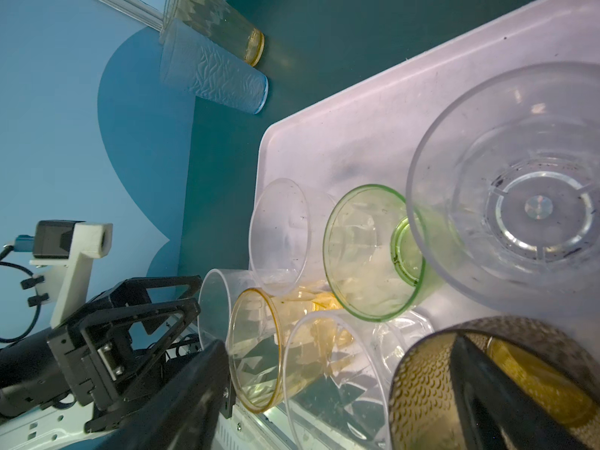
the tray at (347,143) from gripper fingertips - 21.7 centimeters.
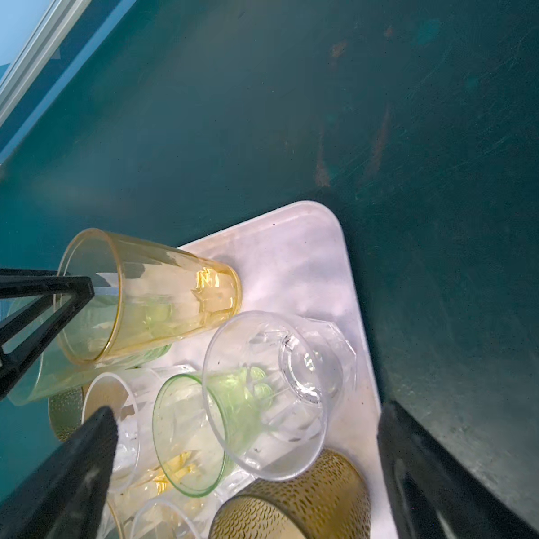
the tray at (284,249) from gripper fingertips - 18.9 centimeters.
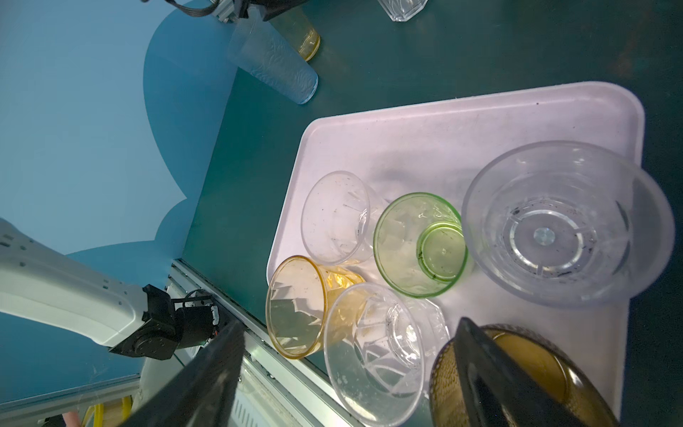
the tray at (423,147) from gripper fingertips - 23.4 centimeters.
